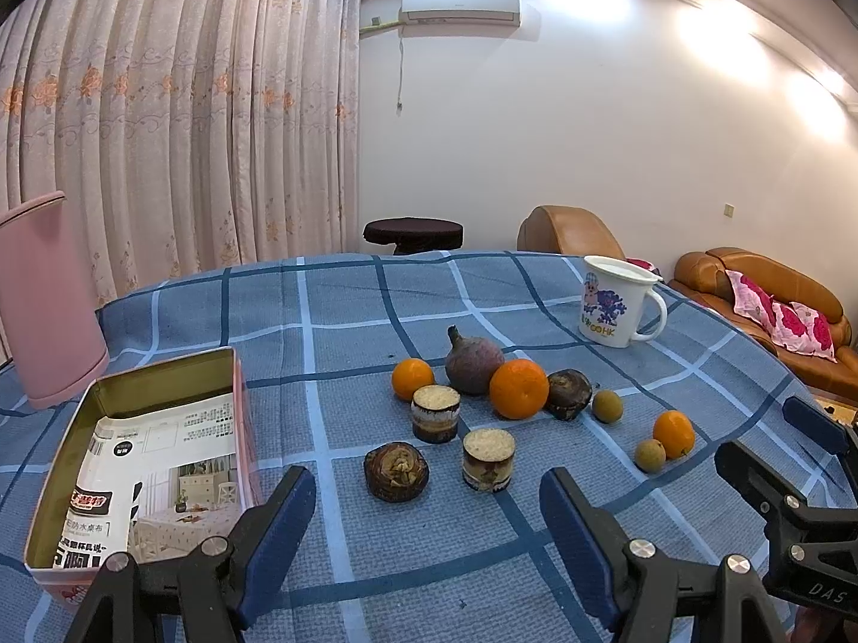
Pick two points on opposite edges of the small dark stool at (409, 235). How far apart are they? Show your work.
Real size ≈ 57.8 cm
Endpoints: (365, 239), (463, 231)
Size in pixels = √((463 − 365)² + (239 − 231)²) = 98 px
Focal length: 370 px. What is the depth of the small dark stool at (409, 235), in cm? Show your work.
Depth = focal length × real size ÷ size in pixels = 370 × 57.8 ÷ 98 = 218.2 cm
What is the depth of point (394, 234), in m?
2.036
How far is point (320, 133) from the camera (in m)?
1.790
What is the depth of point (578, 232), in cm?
134.6
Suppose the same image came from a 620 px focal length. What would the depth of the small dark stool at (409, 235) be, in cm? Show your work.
Depth = focal length × real size ÷ size in pixels = 620 × 57.8 ÷ 98 = 365.7 cm
